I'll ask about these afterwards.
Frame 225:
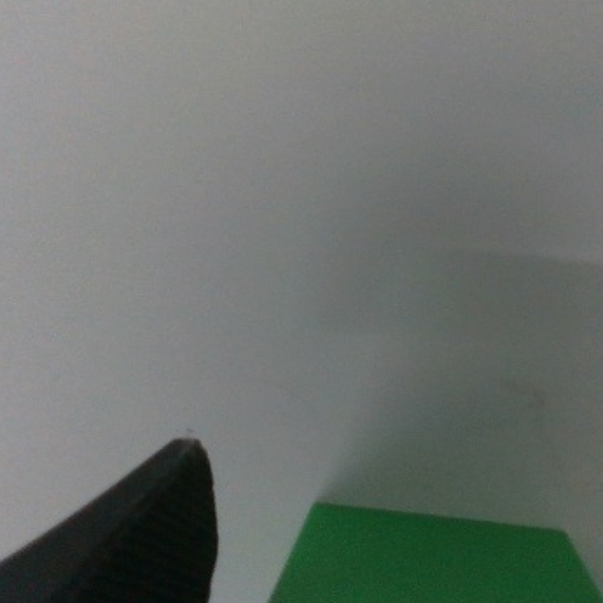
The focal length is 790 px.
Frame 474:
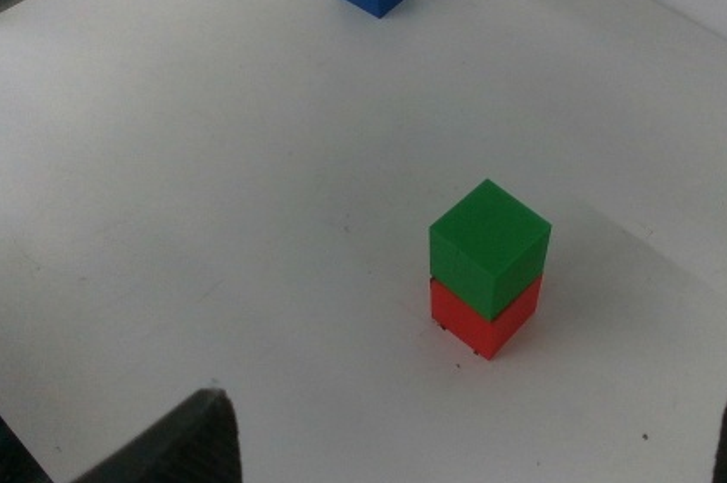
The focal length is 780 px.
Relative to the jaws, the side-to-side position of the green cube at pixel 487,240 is 2.1 cm to the right.
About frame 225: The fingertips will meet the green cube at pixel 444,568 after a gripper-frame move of 0.1 cm to the left, 2.6 cm down and 1.8 cm forward.
